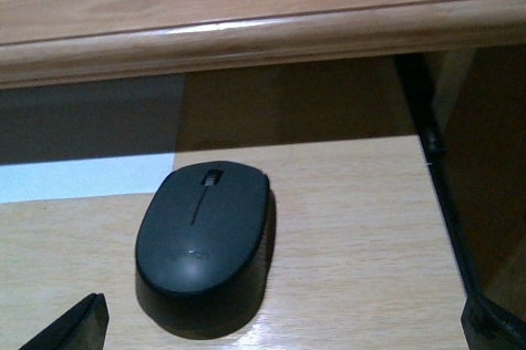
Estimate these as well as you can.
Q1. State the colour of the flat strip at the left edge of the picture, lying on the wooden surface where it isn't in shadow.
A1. The flat strip is white with a slight bluish tint.

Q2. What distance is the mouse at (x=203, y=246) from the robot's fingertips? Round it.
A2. Around 9 cm.

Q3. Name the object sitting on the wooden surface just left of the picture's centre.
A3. It is a computer mouse with a scroll wheel.

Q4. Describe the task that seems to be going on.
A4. The gripper seems to be approaching a computer mouse on a wooden surface, perhaps to pick it up, though the exact task isn't clear.

